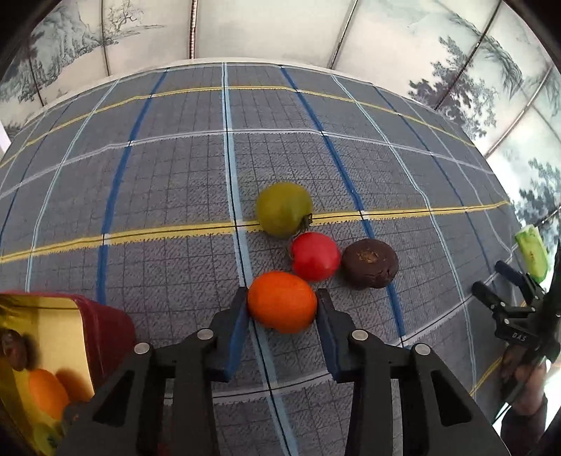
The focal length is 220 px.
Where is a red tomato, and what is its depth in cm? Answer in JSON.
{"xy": [316, 256], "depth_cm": 12.0}
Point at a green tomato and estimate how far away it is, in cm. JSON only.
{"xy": [284, 209], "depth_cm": 12.6}
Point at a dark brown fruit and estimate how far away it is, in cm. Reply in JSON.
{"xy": [370, 263], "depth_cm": 12.6}
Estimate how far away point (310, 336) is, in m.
0.122
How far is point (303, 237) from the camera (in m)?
0.126
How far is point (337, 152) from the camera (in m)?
0.205
